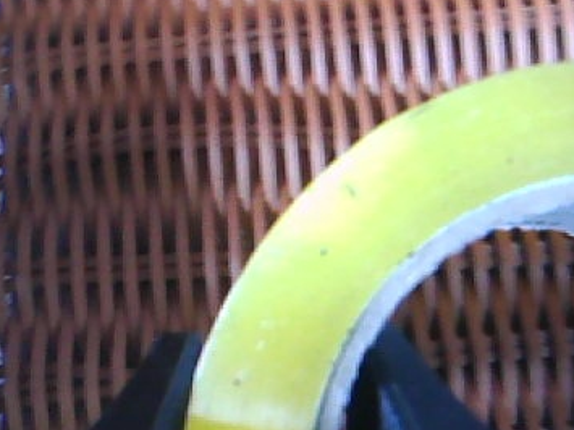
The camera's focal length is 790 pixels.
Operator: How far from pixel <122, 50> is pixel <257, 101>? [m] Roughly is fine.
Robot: Approximately 0.03 meters.
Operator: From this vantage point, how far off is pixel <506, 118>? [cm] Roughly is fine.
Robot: Approximately 9 centimeters.
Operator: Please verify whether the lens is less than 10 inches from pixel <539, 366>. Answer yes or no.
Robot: Yes.
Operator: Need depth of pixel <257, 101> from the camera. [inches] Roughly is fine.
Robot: Approximately 7 inches.
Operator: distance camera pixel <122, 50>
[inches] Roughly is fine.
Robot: Approximately 7 inches.
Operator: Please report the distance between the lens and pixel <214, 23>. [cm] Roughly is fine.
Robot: Approximately 18 centimeters.
